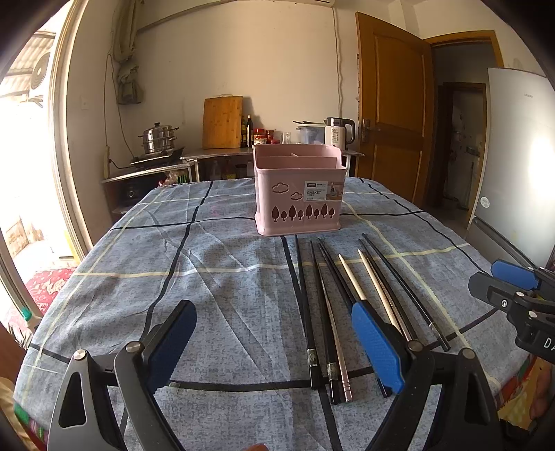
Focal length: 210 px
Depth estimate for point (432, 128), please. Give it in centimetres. roughly 128.3cm
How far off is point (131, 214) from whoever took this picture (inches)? roughly 17.3in
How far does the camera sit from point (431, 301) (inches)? roughly 8.1in
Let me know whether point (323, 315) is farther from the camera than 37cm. nope
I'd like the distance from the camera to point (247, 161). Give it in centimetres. roughly 156.0cm
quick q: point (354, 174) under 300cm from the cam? yep
